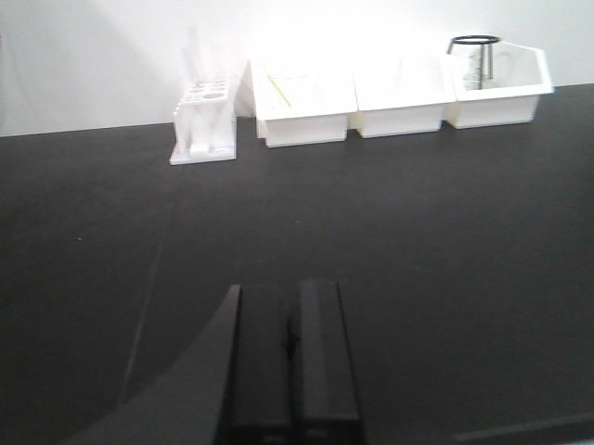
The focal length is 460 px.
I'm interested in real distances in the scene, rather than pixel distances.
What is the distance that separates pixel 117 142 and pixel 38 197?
0.728 ft

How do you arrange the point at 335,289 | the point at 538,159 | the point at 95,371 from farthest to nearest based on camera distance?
1. the point at 538,159
2. the point at 95,371
3. the point at 335,289

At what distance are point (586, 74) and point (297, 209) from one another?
2.617 ft

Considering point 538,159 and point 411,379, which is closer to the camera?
point 411,379

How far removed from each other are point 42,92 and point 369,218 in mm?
704

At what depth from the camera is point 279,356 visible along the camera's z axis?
0.297ft

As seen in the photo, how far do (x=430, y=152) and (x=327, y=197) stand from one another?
8.18 inches

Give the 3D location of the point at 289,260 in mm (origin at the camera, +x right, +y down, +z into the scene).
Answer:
(4, 57, 448)

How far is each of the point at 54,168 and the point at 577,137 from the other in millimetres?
804

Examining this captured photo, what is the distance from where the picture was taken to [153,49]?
86.2 cm

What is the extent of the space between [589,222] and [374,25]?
1.844ft

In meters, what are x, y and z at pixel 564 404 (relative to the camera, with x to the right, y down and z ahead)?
(0.175, 0.126, 0.287)

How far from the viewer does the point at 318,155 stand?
70.3cm

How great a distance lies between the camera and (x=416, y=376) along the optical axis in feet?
1.028

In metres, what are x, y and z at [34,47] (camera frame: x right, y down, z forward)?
(-0.456, -0.284, 0.840)

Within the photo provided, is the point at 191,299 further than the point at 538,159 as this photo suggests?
No

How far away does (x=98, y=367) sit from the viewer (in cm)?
34.1

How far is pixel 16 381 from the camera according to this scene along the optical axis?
1.095 ft

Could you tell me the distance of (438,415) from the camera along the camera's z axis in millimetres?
286

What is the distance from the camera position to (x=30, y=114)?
0.893 m

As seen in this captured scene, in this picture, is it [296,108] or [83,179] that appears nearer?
[83,179]

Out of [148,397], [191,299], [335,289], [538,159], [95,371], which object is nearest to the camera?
[148,397]

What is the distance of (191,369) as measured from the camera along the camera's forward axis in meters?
0.083
